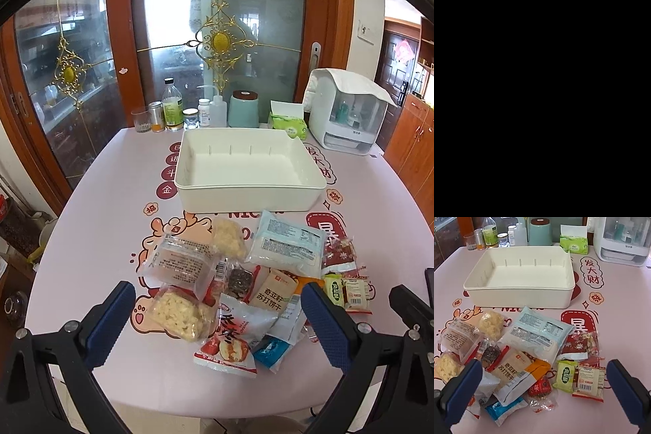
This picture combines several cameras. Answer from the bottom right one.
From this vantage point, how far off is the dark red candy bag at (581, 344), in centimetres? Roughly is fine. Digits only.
34
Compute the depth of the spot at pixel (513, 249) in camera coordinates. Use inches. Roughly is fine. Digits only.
21
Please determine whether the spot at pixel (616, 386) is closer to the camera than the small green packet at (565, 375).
yep
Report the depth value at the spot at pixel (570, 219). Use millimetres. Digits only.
657
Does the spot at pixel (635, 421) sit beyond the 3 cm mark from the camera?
yep
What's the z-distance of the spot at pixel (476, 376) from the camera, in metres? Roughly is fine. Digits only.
0.10
